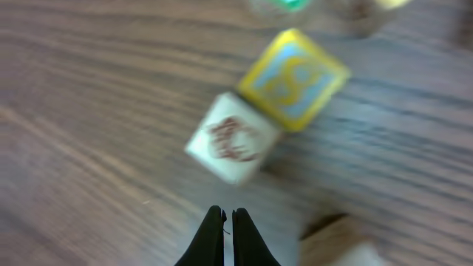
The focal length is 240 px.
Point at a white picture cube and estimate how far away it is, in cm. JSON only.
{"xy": [235, 137], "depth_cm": 10.1}
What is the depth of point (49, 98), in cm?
15.8
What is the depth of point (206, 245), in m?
0.063
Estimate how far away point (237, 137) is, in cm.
10.1
